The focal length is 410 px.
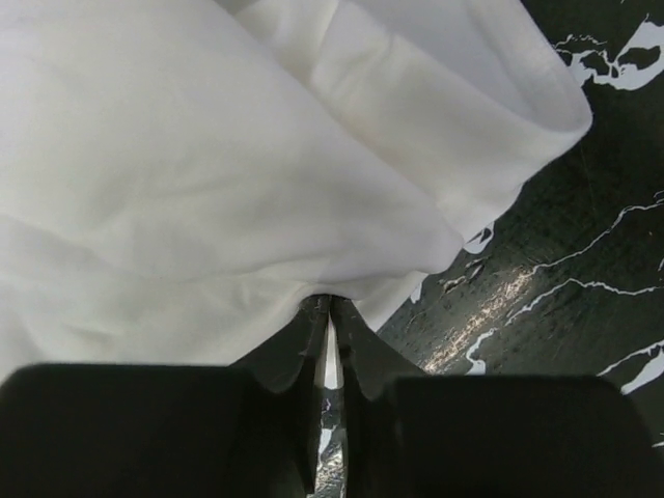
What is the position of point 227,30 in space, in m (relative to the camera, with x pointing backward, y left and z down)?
(-0.115, 0.030, -0.064)

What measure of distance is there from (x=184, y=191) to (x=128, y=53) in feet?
0.141

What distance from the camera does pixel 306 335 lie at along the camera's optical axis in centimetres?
10.3

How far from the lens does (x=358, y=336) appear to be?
10.4 cm

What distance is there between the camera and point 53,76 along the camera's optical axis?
12.1 centimetres

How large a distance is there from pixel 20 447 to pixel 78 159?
0.125 meters

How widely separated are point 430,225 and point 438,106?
0.039 meters

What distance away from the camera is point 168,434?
1.22 inches

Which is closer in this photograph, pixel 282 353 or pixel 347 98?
pixel 282 353

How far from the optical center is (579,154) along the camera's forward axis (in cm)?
13.1

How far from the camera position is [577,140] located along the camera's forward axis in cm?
12.5

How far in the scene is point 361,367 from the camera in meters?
0.083

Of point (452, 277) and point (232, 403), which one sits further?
point (452, 277)

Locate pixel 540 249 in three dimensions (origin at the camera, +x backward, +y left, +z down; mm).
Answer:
(-145, -74, -1)

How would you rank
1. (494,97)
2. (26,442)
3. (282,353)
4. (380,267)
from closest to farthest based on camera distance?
(26,442)
(282,353)
(494,97)
(380,267)

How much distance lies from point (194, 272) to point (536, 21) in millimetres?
136

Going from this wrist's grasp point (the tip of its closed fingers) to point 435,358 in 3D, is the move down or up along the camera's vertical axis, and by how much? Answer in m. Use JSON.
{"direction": "down", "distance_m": 0.024}

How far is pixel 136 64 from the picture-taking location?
12.0cm

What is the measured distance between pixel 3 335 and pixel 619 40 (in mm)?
233

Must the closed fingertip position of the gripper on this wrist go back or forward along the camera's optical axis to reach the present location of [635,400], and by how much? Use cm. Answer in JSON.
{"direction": "forward", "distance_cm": 2.2}

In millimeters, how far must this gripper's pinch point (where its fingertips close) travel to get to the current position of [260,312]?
26

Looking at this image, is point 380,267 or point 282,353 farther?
point 380,267

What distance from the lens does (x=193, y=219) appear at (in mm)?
137

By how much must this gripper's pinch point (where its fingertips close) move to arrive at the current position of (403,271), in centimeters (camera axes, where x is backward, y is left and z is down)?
(0.5, -2.7, -1.3)

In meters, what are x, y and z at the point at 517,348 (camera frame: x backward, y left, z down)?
(-0.162, -0.074, 0.038)

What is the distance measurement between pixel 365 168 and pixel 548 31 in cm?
6.6

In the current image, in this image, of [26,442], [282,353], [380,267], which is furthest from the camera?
[380,267]
